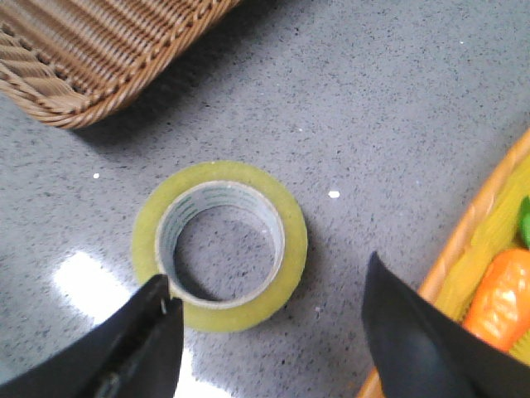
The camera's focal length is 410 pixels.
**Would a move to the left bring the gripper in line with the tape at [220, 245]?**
yes

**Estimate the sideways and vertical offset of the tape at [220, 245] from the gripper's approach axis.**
1.4 in to the left, then 3.0 in down

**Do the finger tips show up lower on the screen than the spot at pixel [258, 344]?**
no

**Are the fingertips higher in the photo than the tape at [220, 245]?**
no

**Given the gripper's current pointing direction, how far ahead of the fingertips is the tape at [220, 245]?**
6.8 in

